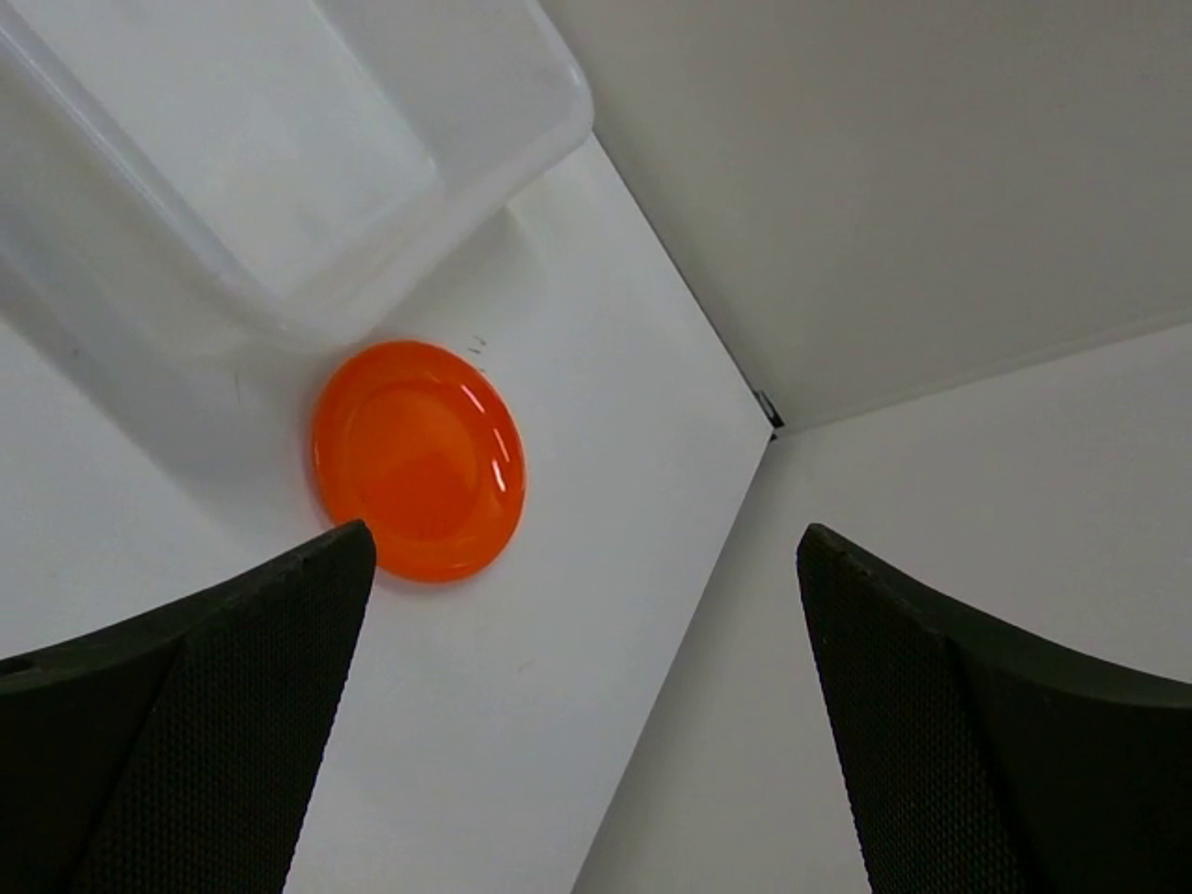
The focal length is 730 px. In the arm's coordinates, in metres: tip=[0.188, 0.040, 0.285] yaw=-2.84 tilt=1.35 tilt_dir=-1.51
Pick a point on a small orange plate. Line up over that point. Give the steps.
Small orange plate: pixel (416, 442)
Going straight down, the gripper lands at: (160, 637)
Gap right in the picture ≈ 0.117 m
Gap up in the picture ≈ 0.128 m
Picture right, in the arm's axes = (cos(yaw), sin(yaw)) = (cos(-2.84), sin(-2.84)) = (-0.955, -0.297)
Picture up, in the arm's axes = (-sin(yaw), cos(yaw)) = (0.297, -0.955)
Move = gap right · picture right + gap up · picture up = 0.117 · (-0.955, -0.297) + 0.128 · (0.297, -0.955) = (-0.074, -0.157) m
New position = tip + move = (0.188, 0.040) + (-0.074, -0.157) = (0.114, -0.117) m
Distance to move = √((-0.074)² + (-0.157)²) = 0.174 m
Lined up already (within 0.02 m)? 0.174 ≥ 0.02, so no
